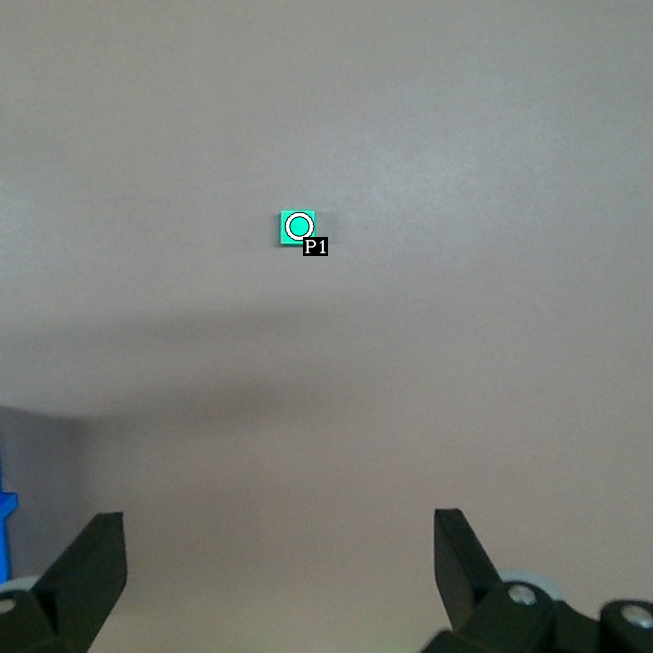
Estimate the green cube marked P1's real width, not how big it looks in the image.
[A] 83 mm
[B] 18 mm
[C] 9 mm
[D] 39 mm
D
